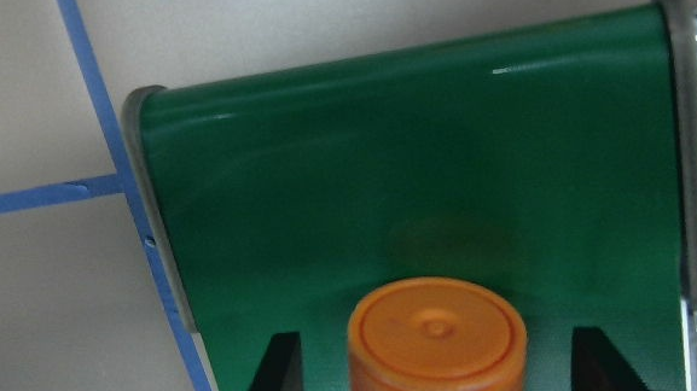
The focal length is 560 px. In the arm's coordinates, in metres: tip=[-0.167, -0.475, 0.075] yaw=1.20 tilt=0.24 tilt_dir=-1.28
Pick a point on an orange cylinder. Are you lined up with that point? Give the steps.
Orange cylinder: at (436, 343)
Going straight down, the gripper lands at: (433, 352)
Offset right in the picture ≈ 0.002 m
Offset up in the picture ≈ 0.014 m
Picture right, in the arm's axes = (cos(yaw), sin(yaw)) = (cos(1.20), sin(1.20)) = (0.362, 0.932)
Picture up, in the arm's axes = (-sin(yaw), cos(yaw)) = (-0.932, 0.362)
Move = offset right × picture right + offset up × picture up = 0.002 × (0.362, 0.932) + 0.014 × (-0.932, 0.362) = (-0.012, 0.007) m
Target = tip + move = (-0.167, -0.475) + (-0.012, 0.007) = (-0.179, -0.468) m
Distance to move = √((-0.012)² + 0.007²) = 0.014 m
Lined up (within 0.02 m)? 0.014 < 0.02, so yes
